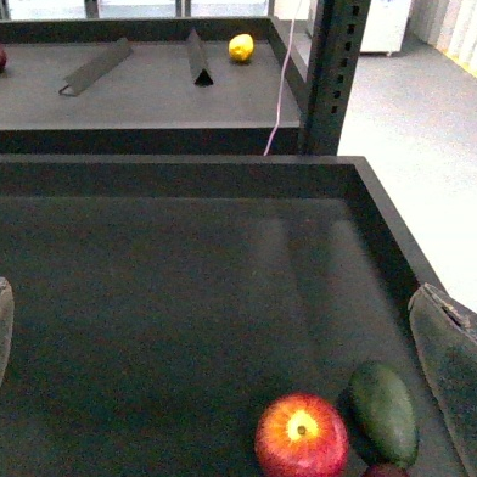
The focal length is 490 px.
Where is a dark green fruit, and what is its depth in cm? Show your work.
Pixel: (382, 411)
Opposite edges: (363, 430), (412, 397)
Span in pixels = √((412 - 363)² + (430 - 397)²) = 59 px
Real span ≈ 5.5 cm
Distance from the camera = focal length × real span / span in pixels = 490 × 5.5 / 59 = 45.7 cm
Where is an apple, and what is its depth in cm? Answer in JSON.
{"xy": [303, 435], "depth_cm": 40.7}
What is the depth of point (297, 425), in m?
0.413
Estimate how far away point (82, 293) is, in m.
0.631
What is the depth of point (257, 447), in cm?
42.2
